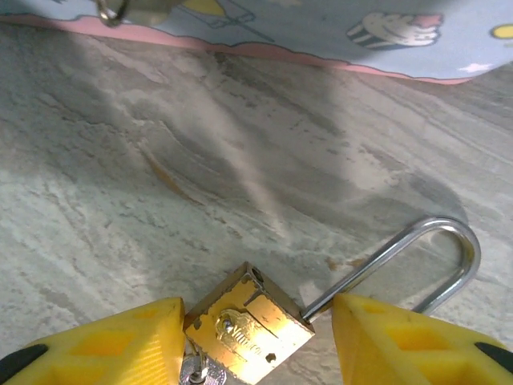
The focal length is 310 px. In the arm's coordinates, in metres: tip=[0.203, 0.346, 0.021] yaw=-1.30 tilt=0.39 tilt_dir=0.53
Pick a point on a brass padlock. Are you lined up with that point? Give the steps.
Brass padlock: pixel (252, 332)
Spot straight below the gripper: (261, 311)
Gap right in the image ≈ -0.002 m
Gap up in the image ≈ -0.004 m
Image right, in the arm's axes = (cos(yaw), sin(yaw)) = (cos(-1.30), sin(-1.30)) = (0.267, -0.964)
Image up, in the arm's axes = (-sin(yaw), cos(yaw)) = (0.964, 0.267)
Move = gap right × image right + gap up × image up = -0.002 × (0.267, -0.964) + (-0.004) × (0.964, 0.267) = (-0.004, 0.001) m
Goal = tip + move = (0.203, 0.346) + (-0.004, 0.001) = (0.199, 0.347) m
Length of the move = √((-0.004)² + 0.001²) = 0.004 m
Lined up (within 0.02 m)? 0.004 < 0.02, so yes
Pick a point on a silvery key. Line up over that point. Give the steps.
Silvery key: pixel (199, 374)
Spot straight below the gripper: (261, 311)
Gap right in the image ≈ -0.021 m
Gap up in the image ≈ -0.024 m
Image right, in the arm's axes = (cos(yaw), sin(yaw)) = (cos(-1.30), sin(-1.30)) = (0.267, -0.964)
Image up, in the arm's axes = (-sin(yaw), cos(yaw)) = (0.964, 0.267)
Move = gap right × image right + gap up × image up = -0.021 × (0.267, -0.964) + (-0.024) × (0.964, 0.267) = (-0.029, 0.014) m
Goal = tip + move = (0.203, 0.346) + (-0.029, 0.014) = (0.174, 0.360) m
Length of the move = √((-0.029)² + 0.014²) = 0.032 m
Lined up before moving (within 0.02 m)? 0.032 ≥ 0.02, so no
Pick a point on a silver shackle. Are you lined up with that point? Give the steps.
Silver shackle: pixel (474, 250)
Spot straight below the gripper: (261, 311)
Gap right in the image ≈ 0.064 m
Gap up in the image ≈ 0.017 m
Image right, in the arm's axes = (cos(yaw), sin(yaw)) = (cos(-1.30), sin(-1.30)) = (0.267, -0.964)
Image up, in the arm's axes = (-sin(yaw), cos(yaw)) = (0.964, 0.267)
Move = gap right × image right + gap up × image up = 0.064 × (0.267, -0.964) + 0.017 × (0.964, 0.267) = (0.033, -0.057) m
Goal = tip + move = (0.203, 0.346) + (0.033, -0.057) = (0.236, 0.289) m
Length of the move = √(0.033² + (-0.057)²) = 0.066 m
Lined up (within 0.02 m)? 0.066 ≥ 0.02, so no
